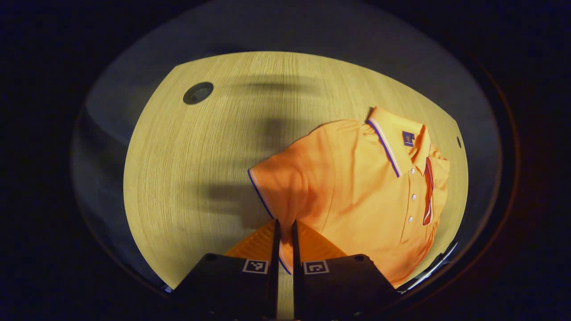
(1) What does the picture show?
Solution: A fisheye view of a gripper at the edge of an orange polo shirt lying on a pale wood-grain table.
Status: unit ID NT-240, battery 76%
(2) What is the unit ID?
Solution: NT-240
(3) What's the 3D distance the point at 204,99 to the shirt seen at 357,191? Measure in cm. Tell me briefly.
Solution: That's roughly 28.1 cm.
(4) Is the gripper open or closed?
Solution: Nearly closed, with a narrow gap
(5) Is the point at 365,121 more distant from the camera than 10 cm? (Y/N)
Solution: Y
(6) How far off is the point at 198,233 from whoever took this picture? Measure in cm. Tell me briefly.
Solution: I'd estimate 14.4 cm.
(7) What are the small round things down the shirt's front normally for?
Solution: Fastening the shirt
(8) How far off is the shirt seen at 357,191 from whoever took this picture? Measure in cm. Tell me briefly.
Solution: It's about 16.8 cm away.
